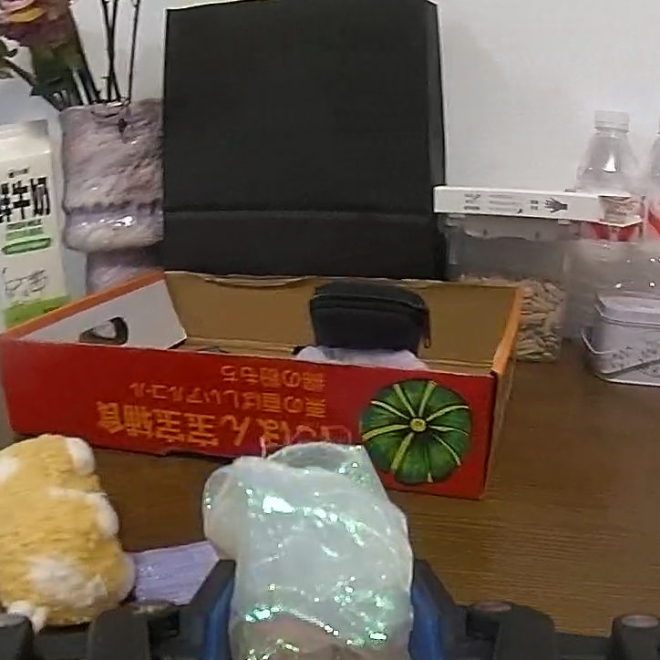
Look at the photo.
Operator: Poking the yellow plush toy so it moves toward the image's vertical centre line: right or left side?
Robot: Left
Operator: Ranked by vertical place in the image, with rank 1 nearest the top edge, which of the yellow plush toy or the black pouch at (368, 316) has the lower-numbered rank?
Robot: The black pouch
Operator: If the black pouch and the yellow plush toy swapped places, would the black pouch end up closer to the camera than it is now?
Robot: Yes
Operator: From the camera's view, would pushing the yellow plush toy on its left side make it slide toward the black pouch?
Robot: Yes
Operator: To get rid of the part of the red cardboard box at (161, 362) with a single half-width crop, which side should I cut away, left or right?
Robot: Left
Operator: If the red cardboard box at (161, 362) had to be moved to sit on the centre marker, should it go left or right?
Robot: Right
